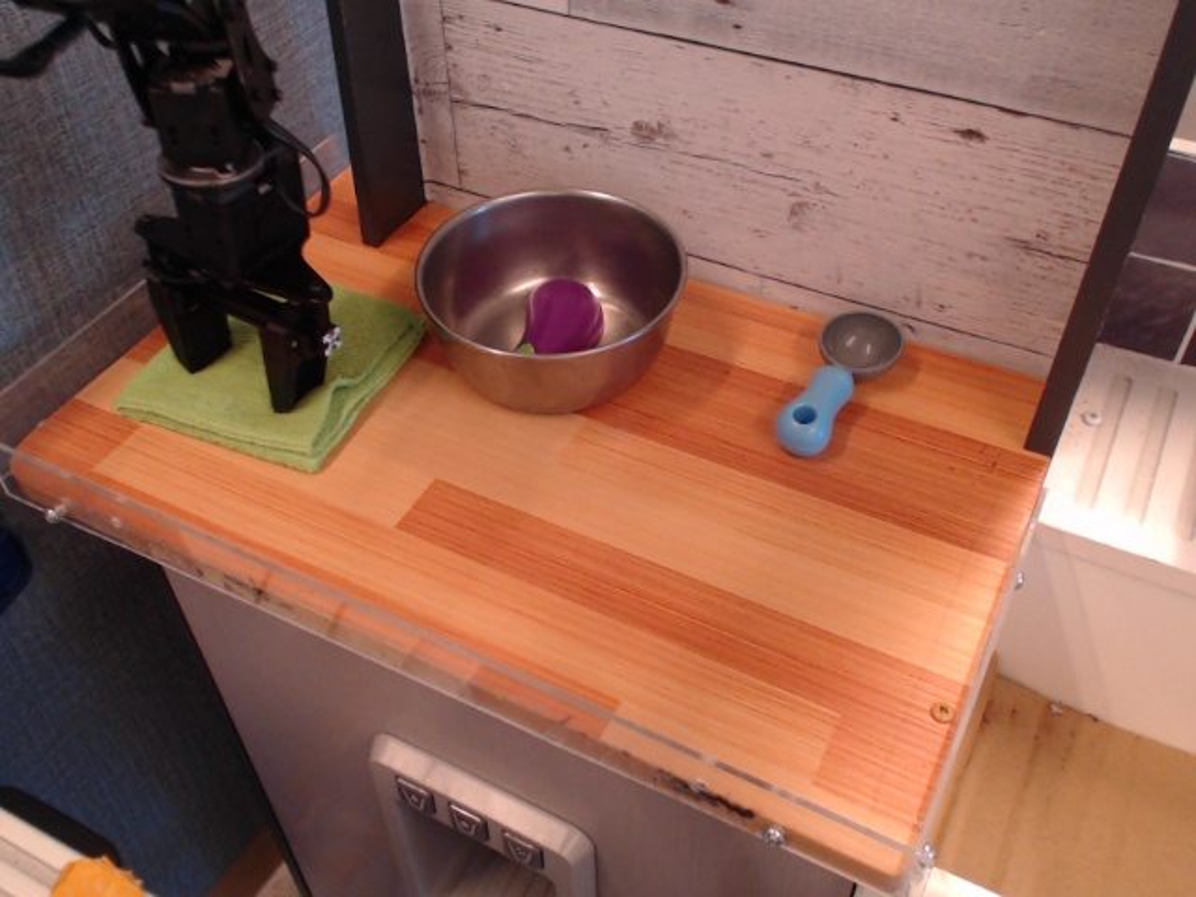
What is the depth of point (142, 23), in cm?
38.3
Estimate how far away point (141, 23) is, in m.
0.383
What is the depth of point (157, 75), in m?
0.418
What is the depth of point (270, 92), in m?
0.447
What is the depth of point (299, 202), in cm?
48.0
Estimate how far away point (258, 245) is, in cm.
46.8
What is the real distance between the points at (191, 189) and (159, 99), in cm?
3.4
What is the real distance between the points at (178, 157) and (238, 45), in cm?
5.3
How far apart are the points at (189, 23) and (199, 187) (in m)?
0.069
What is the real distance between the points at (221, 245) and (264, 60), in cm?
7.4
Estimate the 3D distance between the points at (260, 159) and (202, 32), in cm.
6.2
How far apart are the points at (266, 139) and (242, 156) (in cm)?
2.3
